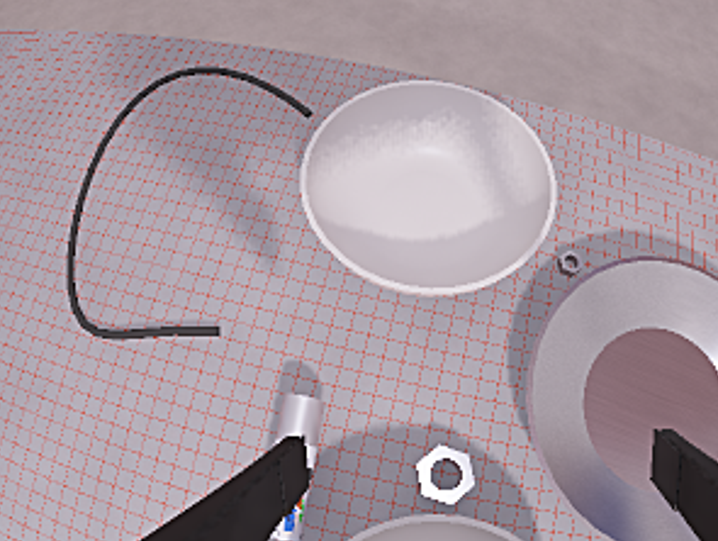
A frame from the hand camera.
Prompt: What's the distance to the bowl near (427,188) from the camera position?
Response: 32.8 centimeters

Prompt: camera to the battery near (298,422) distance pls
Response: 25.5 centimeters

Prompt: How long would a straight line from the plate near (643,378) to the nut near (461,476) be?
Response: 11.8 centimeters

Prompt: Give me the depth of the nut near (461,476).
Response: 25.3 centimeters

Prompt: What is the distance between the camera and the plate near (643,378)?
Response: 27.4 centimeters

